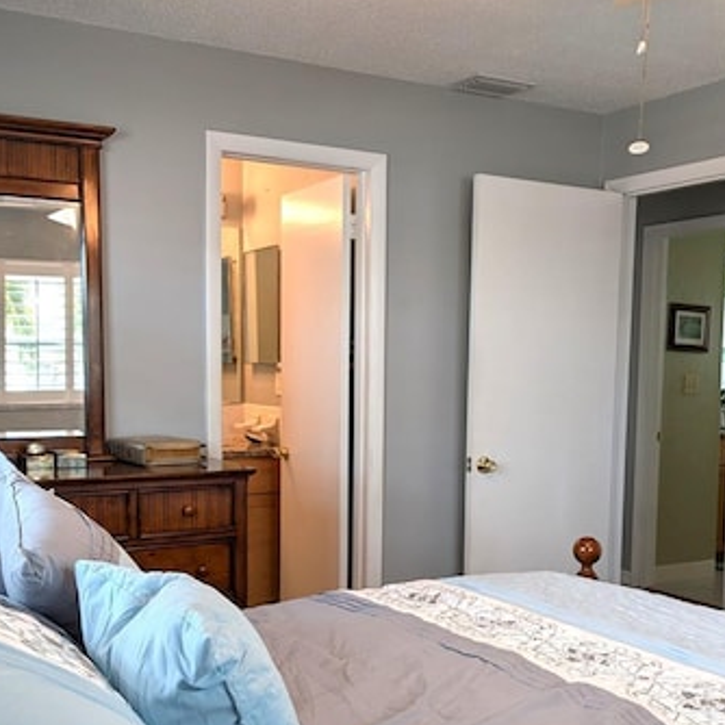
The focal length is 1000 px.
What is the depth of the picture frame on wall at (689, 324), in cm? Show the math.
Edges: (688, 303), (688, 352)
Actual size ≈ 29.5 cm
Size in the image = 352 − 303 = 49 px
Distance from the camera = focal length × actual size ÷ size in the image = 1000 × 29.5 ÷ 49 = 602.0 cm
